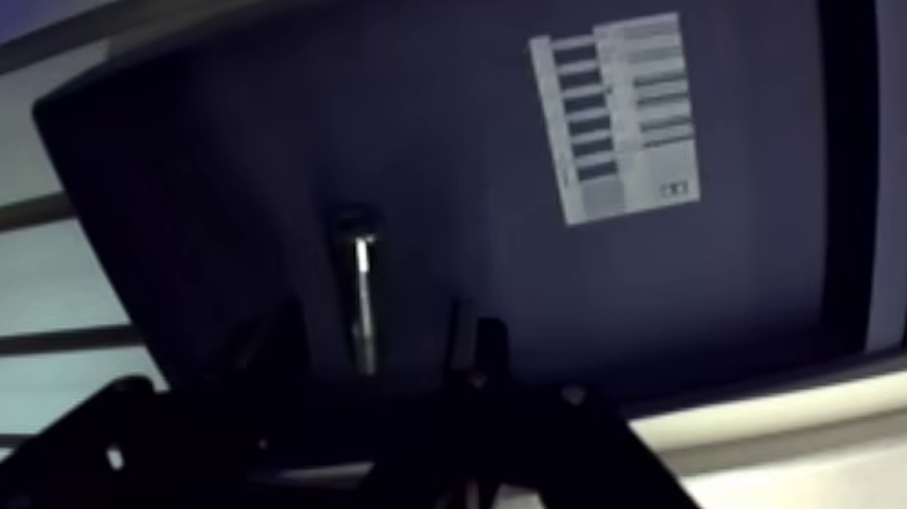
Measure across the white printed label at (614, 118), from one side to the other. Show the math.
Physical size ≈ 3.5 cm
Opposite edges: (549, 132), (689, 104)
Size in pixels = sqrt((689 - 549)^2 + (132 - 104)^2) = 143 px
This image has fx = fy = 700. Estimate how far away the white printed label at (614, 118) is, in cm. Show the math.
Depth = focal length * physical size / size in pixels = 700 * 3.5 / 143 = 17.1 cm
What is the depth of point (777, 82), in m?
0.16
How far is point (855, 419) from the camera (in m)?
0.23
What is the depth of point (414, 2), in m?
0.15
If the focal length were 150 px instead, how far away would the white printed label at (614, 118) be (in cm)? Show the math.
Depth = focal length * physical size / size in pixels = 150 * 3.5 / 143 = 3.7 cm
